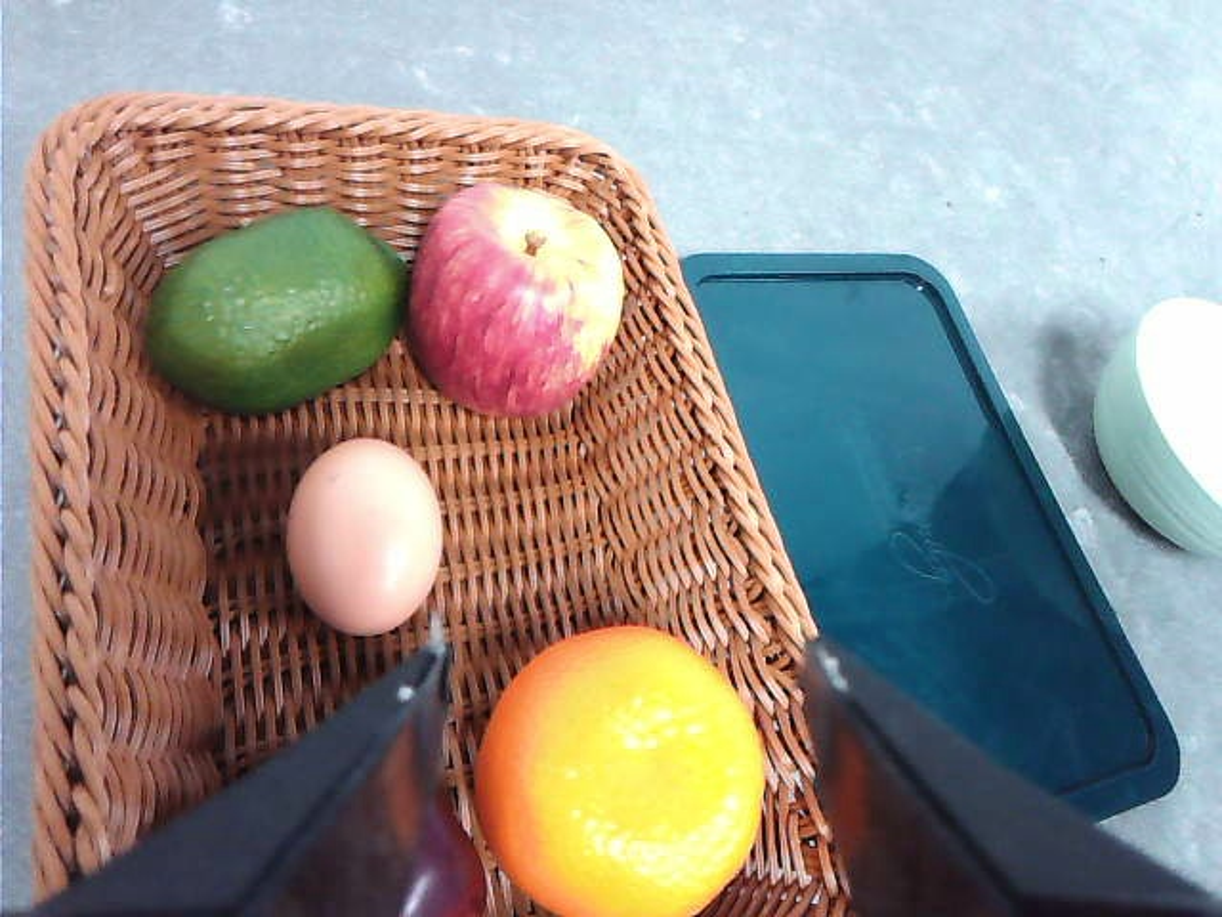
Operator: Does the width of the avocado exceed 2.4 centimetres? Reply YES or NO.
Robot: YES
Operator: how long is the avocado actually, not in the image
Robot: About 8.0 centimetres
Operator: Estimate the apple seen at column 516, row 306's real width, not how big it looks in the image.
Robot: About 6.8 centimetres
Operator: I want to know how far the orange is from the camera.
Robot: About 22.0 centimetres
